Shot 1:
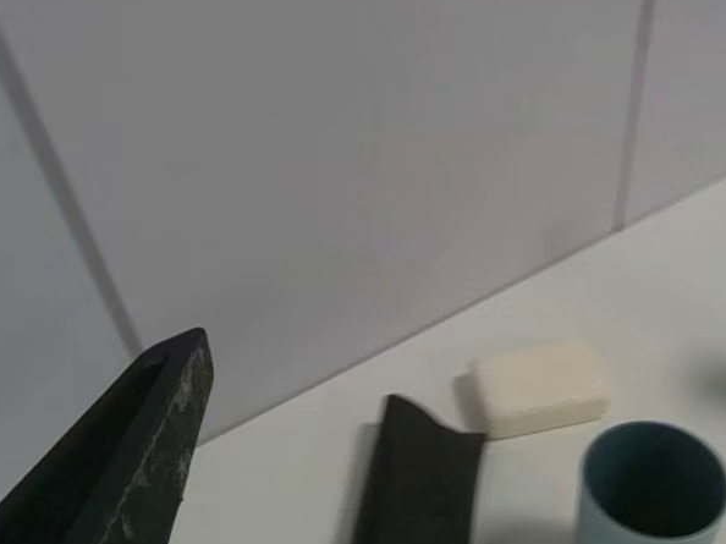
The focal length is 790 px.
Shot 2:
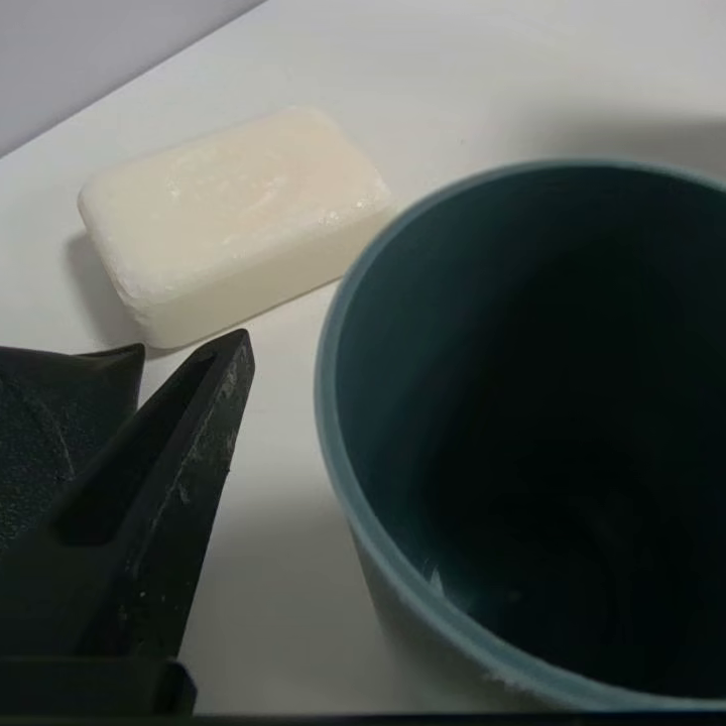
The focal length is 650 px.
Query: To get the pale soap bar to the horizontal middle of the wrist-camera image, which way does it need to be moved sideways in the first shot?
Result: Left.
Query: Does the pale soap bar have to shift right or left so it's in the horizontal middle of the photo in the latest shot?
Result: Right.
